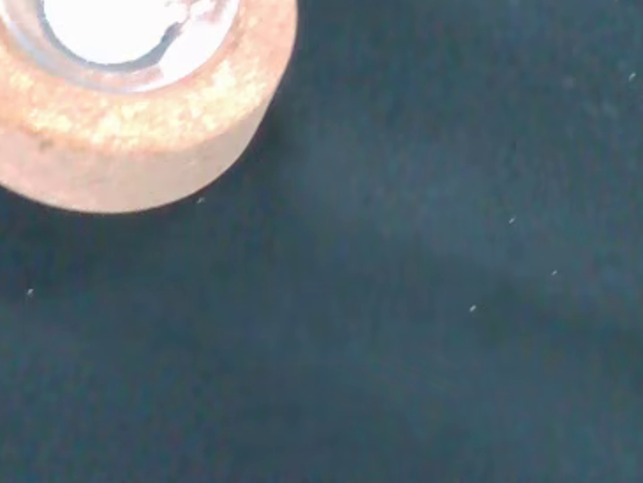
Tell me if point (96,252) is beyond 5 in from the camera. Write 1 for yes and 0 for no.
1

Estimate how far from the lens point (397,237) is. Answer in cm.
25.6 cm.

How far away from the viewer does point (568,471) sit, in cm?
24.7 cm.

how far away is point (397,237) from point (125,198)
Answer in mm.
66 mm.

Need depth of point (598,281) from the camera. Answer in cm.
26.9 cm.

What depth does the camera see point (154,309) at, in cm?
23.2 cm.

